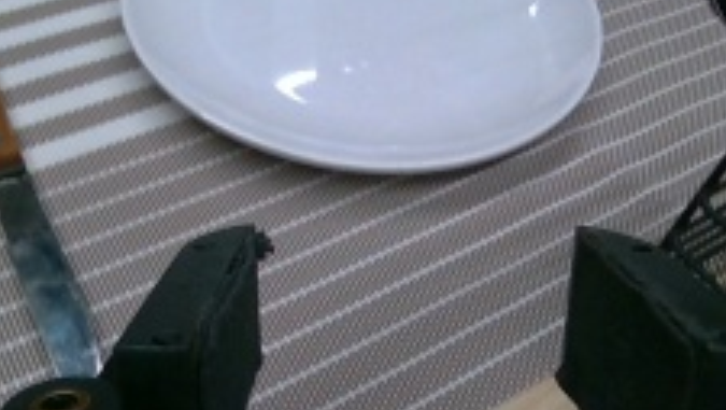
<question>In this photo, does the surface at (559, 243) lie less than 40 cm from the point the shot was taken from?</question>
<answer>yes</answer>
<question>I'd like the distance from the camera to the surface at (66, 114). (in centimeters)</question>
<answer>26.8 cm</answer>
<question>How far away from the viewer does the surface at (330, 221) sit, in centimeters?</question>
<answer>24.9 cm</answer>
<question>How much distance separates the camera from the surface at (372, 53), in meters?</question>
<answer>0.300 m</answer>
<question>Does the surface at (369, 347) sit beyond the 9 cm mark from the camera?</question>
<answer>yes</answer>
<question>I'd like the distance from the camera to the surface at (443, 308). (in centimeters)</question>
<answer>23.2 cm</answer>
